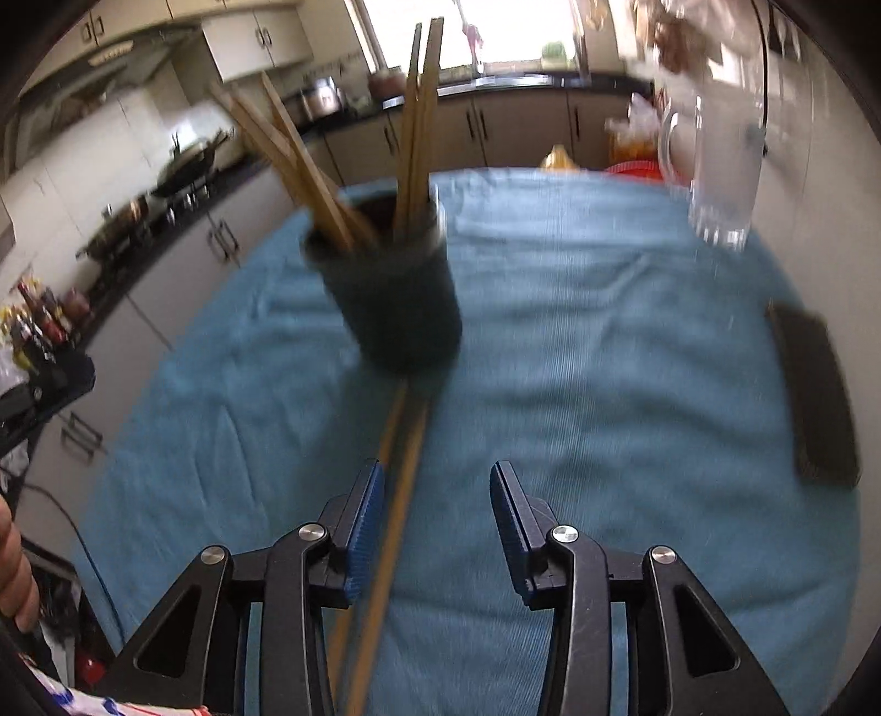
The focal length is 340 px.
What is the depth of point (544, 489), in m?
0.159
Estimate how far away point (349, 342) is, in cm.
25.9
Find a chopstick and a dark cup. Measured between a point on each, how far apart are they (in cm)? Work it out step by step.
Chopstick: pixel (405, 160), depth: about 15.9 cm
Dark cup: pixel (396, 294), depth: about 17.3 cm
Gap in the image plane: about 7.7 cm
Depth gap = 17.3 - 15.9 = 1.4 cm
Distance = sqrt(gap in the image plane^2 + depth gap^2) = sqrt(7.7^2 + 1.4^2) = 7.8 cm
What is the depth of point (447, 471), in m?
0.178
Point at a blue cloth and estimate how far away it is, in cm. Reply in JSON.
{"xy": [619, 366], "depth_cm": 19.0}
